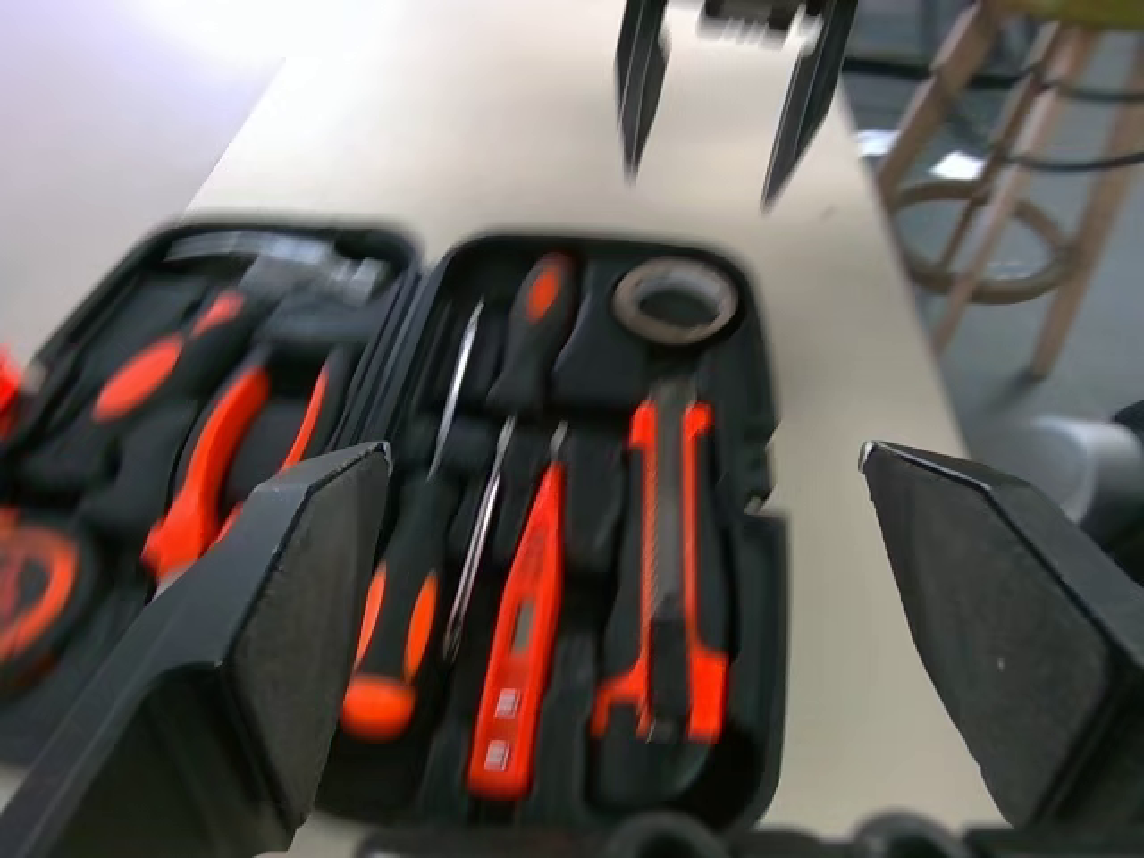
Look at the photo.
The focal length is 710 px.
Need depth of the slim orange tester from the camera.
0.207 m
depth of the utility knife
0.216 m
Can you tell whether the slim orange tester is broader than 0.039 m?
nope
